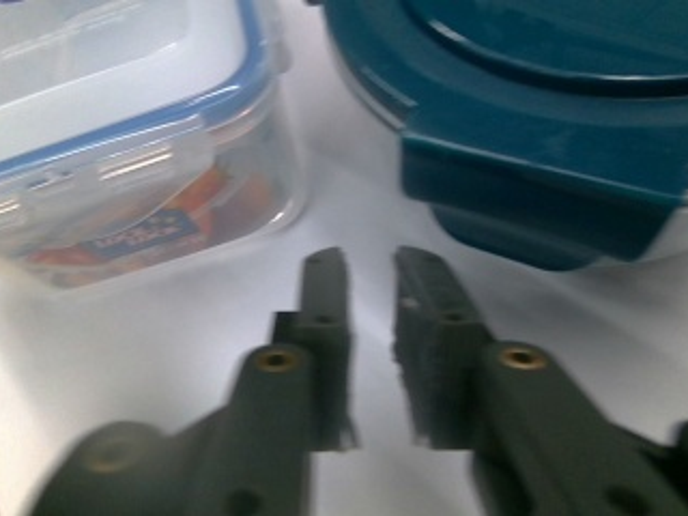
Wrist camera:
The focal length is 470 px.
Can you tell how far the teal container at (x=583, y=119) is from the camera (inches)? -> Approx. 3.5 in
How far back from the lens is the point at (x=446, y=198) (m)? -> Approx. 0.098 m
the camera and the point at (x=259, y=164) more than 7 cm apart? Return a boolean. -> True
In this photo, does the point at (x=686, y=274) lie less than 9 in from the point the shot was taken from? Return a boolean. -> True
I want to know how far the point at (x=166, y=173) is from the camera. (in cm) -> Approx. 12.9 cm
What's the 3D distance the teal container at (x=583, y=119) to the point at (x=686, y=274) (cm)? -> Approx. 8.1 cm
